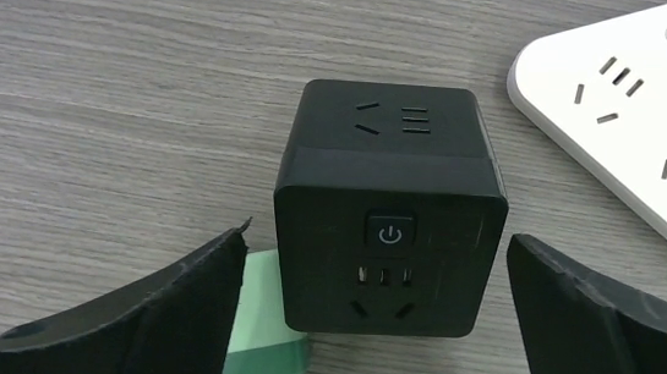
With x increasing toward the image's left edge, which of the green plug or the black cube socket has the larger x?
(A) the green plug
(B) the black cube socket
(A) the green plug
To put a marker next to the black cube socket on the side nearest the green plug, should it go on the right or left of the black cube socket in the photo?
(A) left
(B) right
(A) left
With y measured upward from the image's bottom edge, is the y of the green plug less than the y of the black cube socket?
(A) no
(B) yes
(B) yes
